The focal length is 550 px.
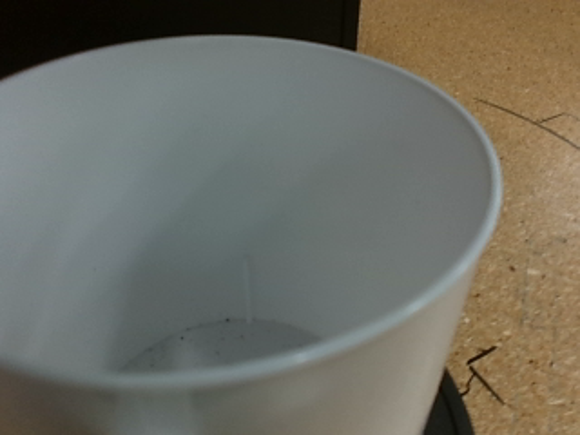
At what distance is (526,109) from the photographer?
1.071 ft

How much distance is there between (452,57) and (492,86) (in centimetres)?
4.3

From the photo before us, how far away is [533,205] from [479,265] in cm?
5.2

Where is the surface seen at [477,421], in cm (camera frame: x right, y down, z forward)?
(5.7, 6.5, 17.9)

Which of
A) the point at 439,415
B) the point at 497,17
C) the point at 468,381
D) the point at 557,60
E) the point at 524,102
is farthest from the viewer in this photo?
the point at 497,17

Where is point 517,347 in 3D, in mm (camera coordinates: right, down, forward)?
(79, 47, 201)

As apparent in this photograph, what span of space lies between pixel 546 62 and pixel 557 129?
86 millimetres

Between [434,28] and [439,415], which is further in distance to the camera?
[434,28]

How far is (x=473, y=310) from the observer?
212mm

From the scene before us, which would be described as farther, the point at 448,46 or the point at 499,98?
the point at 448,46

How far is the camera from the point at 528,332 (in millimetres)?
206

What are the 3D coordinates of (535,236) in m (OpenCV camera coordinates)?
(0.104, 0.009, 0.245)

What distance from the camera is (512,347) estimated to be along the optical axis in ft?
0.66

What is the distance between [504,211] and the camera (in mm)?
258

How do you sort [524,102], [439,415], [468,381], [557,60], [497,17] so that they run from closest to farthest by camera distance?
1. [439,415]
2. [468,381]
3. [524,102]
4. [557,60]
5. [497,17]

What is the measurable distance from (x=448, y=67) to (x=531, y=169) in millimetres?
112

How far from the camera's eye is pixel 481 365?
0.20 meters

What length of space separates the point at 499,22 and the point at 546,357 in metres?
0.30

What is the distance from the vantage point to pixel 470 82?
0.35 metres

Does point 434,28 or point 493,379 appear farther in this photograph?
point 434,28

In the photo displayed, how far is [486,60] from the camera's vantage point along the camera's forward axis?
37.3cm

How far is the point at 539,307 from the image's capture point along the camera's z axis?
215 mm

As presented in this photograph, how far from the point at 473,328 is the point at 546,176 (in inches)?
4.37
